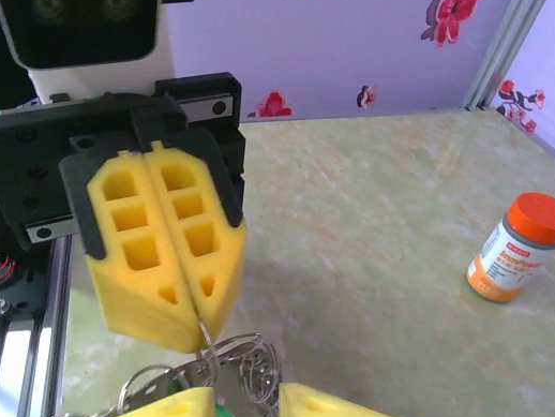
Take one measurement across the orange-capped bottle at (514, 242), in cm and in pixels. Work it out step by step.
True size ≈ 5.2 cm
Edge pixels: (496, 227), (541, 265)
Size in pixels = sqrt((541 - 496)^2 + (265 - 227)^2) = 59 px
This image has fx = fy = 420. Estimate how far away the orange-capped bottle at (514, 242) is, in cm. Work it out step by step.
Distance from the camera = focal length * true size / size in pixels = 420 * 5.2 / 59 = 37.0 cm
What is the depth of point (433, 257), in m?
0.47
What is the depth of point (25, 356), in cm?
36.2
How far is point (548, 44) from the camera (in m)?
0.67
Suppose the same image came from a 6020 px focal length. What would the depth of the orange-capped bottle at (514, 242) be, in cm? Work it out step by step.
Distance from the camera = focal length * true size / size in pixels = 6020 * 5.2 / 59 = 530.6 cm
